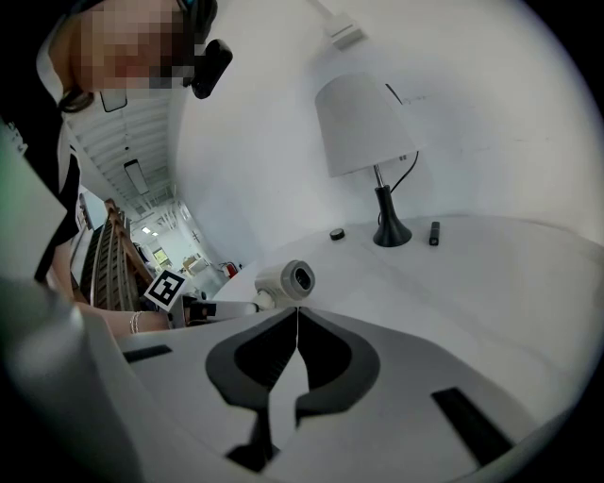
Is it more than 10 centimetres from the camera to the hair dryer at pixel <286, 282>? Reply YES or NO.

YES

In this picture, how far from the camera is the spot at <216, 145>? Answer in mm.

approx. 791 millimetres

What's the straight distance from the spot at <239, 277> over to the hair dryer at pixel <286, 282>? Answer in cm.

approx. 38.2 centimetres

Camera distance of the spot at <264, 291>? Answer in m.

approx. 0.255 metres

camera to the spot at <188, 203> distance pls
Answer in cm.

approx. 232.1 centimetres

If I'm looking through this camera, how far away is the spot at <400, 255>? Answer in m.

approx. 0.269 metres

